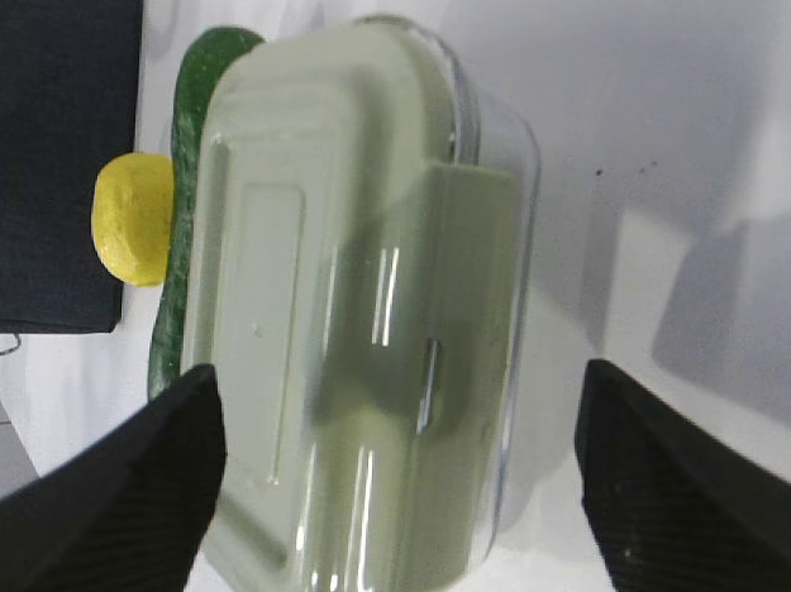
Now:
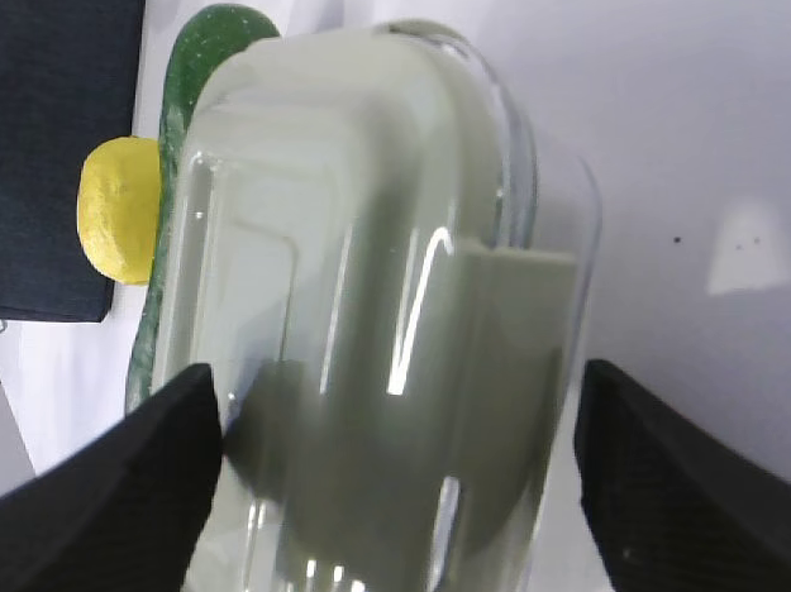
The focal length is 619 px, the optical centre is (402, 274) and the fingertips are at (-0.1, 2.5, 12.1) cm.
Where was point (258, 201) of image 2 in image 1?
[269, 164]
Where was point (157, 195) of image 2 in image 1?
[168, 196]
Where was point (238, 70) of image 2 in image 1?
[245, 67]
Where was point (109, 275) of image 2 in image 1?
[123, 277]
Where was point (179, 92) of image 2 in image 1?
[188, 101]
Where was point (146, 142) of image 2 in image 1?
[151, 156]
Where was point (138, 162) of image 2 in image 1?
[147, 172]
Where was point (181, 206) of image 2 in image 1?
[203, 184]
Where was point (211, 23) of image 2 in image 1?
[214, 41]
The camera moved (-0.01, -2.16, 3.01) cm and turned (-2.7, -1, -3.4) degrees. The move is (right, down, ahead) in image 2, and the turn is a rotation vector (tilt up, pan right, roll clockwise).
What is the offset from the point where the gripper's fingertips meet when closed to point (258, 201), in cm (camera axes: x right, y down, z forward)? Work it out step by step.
In image 1: (269, 164)
Lens distortion: small
With the camera's turn undone = (269, 164) rotated by (2.7, 1, 3.4) degrees = (287, 127)
Parallax in y = 127 - 201 = -74 px
Pixels from centre = 127 - 274 = -147 px
Depth = (focal length * move down - pixels from centre * move ahead) / parallax = (619 * (-2.16) - (-147) * 3.01) / (-74) = (-1337.04 - (-442.47)) / (-74) = -894.57 / (-74) = 12.1 cm
Right of the camera = (x - centre x) * depth / focal length = (258 - 402) * 12.1 / 619 = -2.8 cm
Down from the camera = (y - centre y) * depth / focal length = (201 - 274) * 12.1 / 619 = -1.4 cm
From the fingertips = (right, down, depth) - fingertips = (-2.8, -1.4, 12.1) - (-0.1, 2.5, 12.1) = (-2.7, -3.9, 0.0) cm
If I closed now, would that point be between the fingertips? no
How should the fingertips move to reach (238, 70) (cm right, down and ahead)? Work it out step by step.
In image 1: (245, 67)
Lens distortion: small
With the camera's turn undone = (245, 67) rotated by (2.7, 1, 3.4) degrees = (267, 26)
Parallax in y = 26 - 70 = -44 px
Pixels from centre = 26 - 274 = -248 px
Depth = (focal length * move down - pixels from centre * move ahead) / parallax = (619 * (-2.16) - (-248) * 3.01) / (-44) = (-1337.04 - (-746.48)) / (-44) = -590.56 / (-44) = 13.4 cm
Right of the camera = (x - centre x) * depth / focal length = (238 - 402) * 13.4 / 619 = -3.6 cm
Down from the camera = (y - centre y) * depth / focal length = (70 - 274) * 13.4 / 619 = -4.4 cm
From the fingertips = (right, down, depth) - fingertips = (-3.6, -4.4, 13.4) - (-0.1, 2.5, 12.1) = (-3.5, -6.9, 1.3) cm
If I closed now, would that point be between the fingertips? no
